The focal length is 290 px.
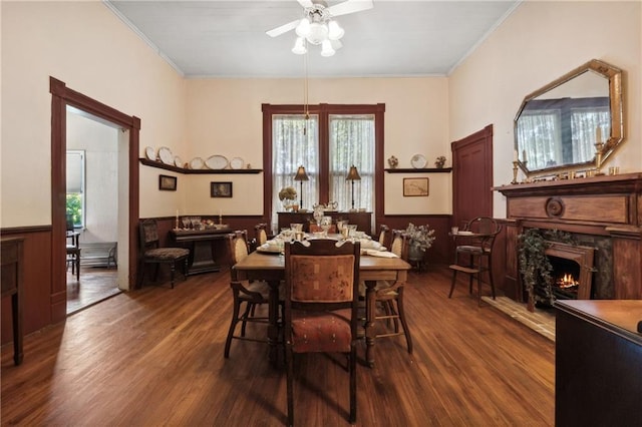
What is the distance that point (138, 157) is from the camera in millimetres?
4414

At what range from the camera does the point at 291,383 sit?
5.26 ft

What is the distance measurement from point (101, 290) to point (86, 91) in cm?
265

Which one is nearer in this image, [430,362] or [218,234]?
[430,362]

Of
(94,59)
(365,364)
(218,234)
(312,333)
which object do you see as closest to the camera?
(312,333)

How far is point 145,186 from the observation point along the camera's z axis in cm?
460

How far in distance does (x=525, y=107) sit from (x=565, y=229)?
1624 mm

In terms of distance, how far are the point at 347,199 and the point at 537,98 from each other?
3392 mm

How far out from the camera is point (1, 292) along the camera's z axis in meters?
2.10

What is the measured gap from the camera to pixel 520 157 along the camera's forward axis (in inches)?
147

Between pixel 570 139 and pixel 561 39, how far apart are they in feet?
3.76

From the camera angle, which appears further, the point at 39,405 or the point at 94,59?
the point at 94,59

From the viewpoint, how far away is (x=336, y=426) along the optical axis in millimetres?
1604

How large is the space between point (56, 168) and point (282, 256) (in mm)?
2678

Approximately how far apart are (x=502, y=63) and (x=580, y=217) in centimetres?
260

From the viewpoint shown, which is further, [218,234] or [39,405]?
[218,234]

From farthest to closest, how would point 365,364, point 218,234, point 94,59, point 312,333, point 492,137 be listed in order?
point 218,234
point 492,137
point 94,59
point 365,364
point 312,333

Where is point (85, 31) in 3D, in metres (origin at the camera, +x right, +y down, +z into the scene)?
(-2.77, -2.14, 3.44)

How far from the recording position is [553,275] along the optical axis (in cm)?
328

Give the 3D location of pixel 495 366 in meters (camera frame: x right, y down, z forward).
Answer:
(1.31, 1.15, 2.20)

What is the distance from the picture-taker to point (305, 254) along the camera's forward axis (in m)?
1.62

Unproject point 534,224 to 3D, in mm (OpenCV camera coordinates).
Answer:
(2453, 121, 3359)

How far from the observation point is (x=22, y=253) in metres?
2.24
